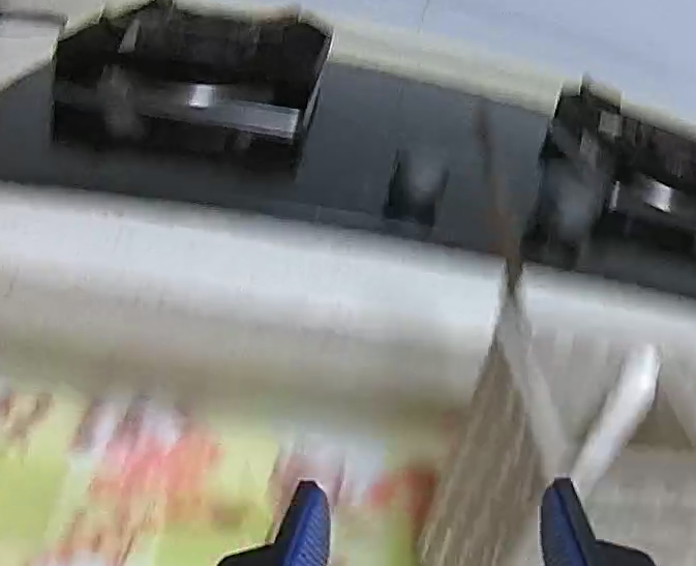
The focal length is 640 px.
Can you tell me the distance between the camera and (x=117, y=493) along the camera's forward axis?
0.971 feet

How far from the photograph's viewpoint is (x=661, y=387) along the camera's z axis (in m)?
0.239

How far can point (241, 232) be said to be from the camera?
34.0 cm

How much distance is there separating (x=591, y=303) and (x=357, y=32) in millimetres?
559

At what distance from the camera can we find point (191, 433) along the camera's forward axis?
341 millimetres

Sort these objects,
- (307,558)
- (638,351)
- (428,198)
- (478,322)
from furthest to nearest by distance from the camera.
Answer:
(428,198)
(478,322)
(638,351)
(307,558)

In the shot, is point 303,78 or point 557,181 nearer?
point 557,181

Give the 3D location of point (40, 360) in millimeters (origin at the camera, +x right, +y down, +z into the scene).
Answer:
(-175, 39, 329)

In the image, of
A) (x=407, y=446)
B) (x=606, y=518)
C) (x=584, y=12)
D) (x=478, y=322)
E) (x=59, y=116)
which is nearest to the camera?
(x=606, y=518)

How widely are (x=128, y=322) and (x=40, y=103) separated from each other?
263mm

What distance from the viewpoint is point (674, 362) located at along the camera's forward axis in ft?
0.784

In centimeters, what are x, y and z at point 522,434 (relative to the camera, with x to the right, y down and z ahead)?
(5.4, 4.6, 18.8)

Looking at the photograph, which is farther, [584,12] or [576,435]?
[584,12]

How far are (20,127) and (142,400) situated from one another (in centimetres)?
22.3

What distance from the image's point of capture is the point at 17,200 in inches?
12.95

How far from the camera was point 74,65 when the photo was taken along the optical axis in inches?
17.60

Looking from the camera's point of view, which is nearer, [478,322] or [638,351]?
[638,351]

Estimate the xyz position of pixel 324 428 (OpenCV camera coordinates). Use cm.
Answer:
(-1.4, 8.1, 35.1)

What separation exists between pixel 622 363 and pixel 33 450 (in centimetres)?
29.4

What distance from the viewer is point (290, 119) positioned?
47.2 centimetres

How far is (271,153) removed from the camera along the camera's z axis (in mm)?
436

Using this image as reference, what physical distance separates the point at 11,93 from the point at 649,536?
1.731 ft

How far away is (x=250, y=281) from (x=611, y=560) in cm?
23.8
